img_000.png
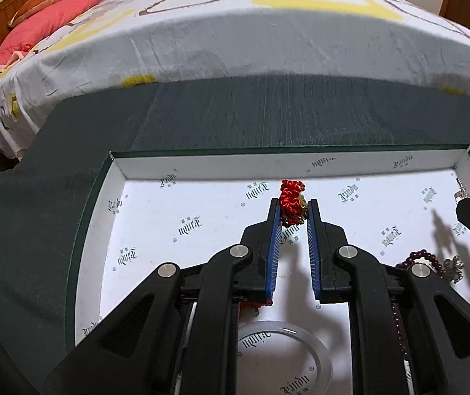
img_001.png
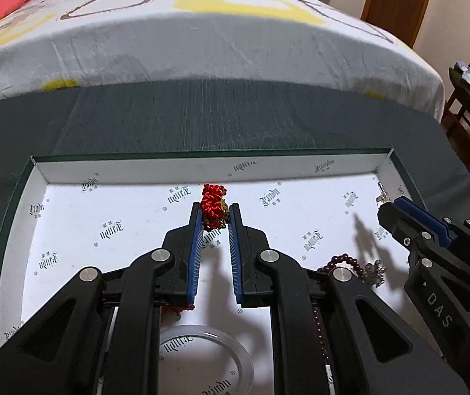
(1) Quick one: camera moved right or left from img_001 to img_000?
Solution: left
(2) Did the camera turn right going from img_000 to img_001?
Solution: yes
